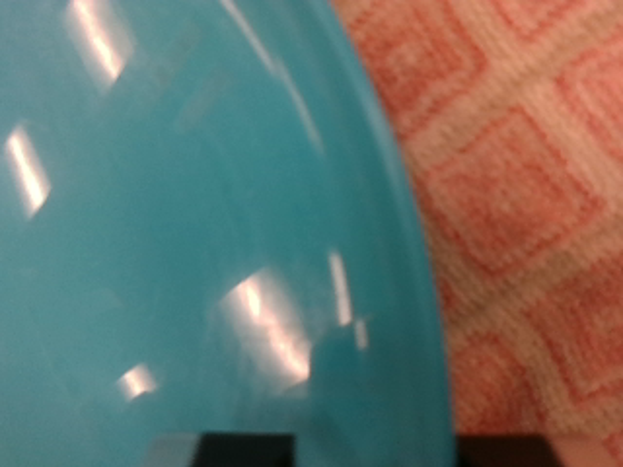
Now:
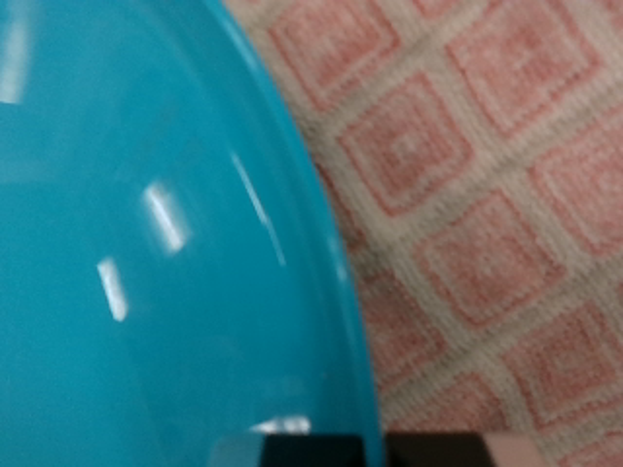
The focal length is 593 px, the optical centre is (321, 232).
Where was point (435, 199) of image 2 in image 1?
[440, 122]
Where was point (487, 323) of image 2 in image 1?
[506, 272]
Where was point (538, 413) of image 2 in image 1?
[575, 383]
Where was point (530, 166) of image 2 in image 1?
[558, 75]
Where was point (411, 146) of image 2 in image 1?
[411, 59]
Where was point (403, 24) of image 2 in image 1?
out of view
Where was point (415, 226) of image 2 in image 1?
[418, 158]
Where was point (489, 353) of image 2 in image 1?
[510, 308]
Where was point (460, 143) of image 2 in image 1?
[471, 50]
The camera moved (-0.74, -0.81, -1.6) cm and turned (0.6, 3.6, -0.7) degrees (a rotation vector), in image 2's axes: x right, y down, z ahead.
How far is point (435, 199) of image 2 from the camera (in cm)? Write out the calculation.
In image 1: (440, 122)
Lens distortion: small
Corrected for the turn = (440, 122) rotated by (-0.6, -3.6, 0.7) degrees = (403, 131)
Disparity in y = 131 - 199 = -68 px
Pixels from centre = 131 - 232 = -101 px
Depth = (focal length * move down - pixels from centre * move ahead) / disparity = (593 * (-0.81) - (-101) * (-1.6)) / (-68) = (-480.33 - 161.6) / (-68) = -641.93 / (-68) = 9.4 cm
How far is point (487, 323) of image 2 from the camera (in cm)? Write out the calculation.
In image 1: (506, 272)
Lens distortion: small
Corrected for the turn = (506, 272) rotated by (-0.6, -3.6, 0.7) degrees = (465, 279)
Disparity in y = 279 - 323 = -44 px
Pixels from centre = 279 - 232 = 47 px
Depth = (focal length * move down - pixels from centre * move ahead) / disparity = (593 * (-0.81) - 47 * (-1.6)) / (-44) = (-480.33 - (-75.2)) / (-44) = -405.13 / (-44) = 9.2 cm
